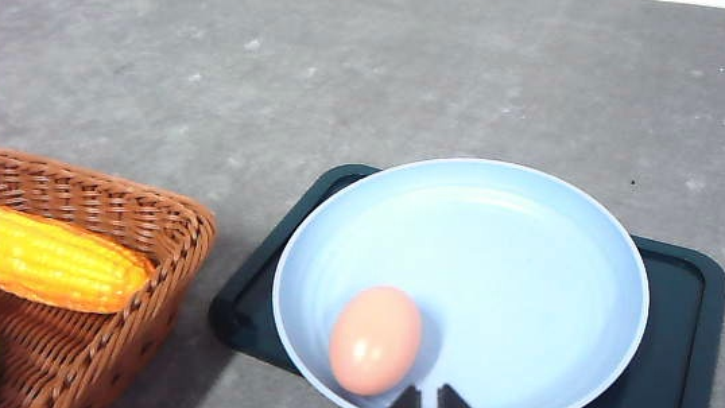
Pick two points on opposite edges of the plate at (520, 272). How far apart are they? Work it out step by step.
Actual size ≈ 19.4 cm
Opposite edges: (272, 297), (647, 297)
Apparent size = 647 - 272 = 375 px
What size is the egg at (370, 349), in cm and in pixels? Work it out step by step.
Actual size ≈ 5.5 cm
Opposite edges: (349, 391), (400, 290)
Apparent size = sqrt((400 - 349)^2 + (391 - 290)^2) = 113 px
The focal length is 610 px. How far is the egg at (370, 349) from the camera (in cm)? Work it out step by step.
Distance = focal length * actual size / apparent size = 610 * 5.5 / 113 = 29.7 cm
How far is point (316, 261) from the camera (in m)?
0.357
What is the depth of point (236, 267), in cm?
38.4
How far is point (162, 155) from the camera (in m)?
0.469
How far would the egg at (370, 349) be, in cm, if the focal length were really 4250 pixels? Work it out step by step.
Distance = focal length * actual size / apparent size = 4250 * 5.5 / 113 = 206.9 cm
